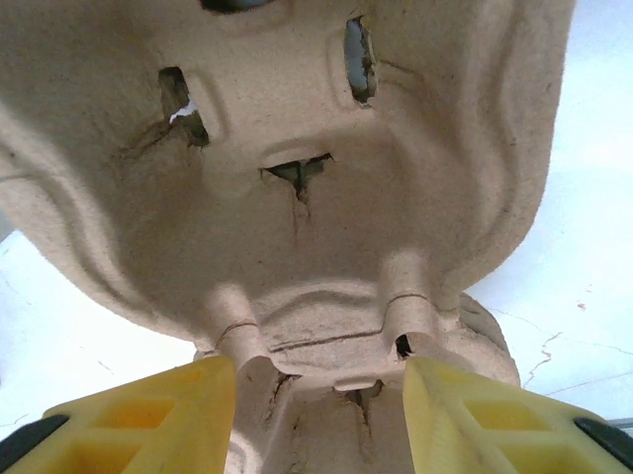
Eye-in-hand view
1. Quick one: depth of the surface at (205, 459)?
approx. 0.072m
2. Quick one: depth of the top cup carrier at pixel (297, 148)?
approx. 0.121m
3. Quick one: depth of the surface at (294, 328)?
approx. 0.100m
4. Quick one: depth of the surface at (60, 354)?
approx. 0.205m
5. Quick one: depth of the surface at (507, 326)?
approx. 0.194m
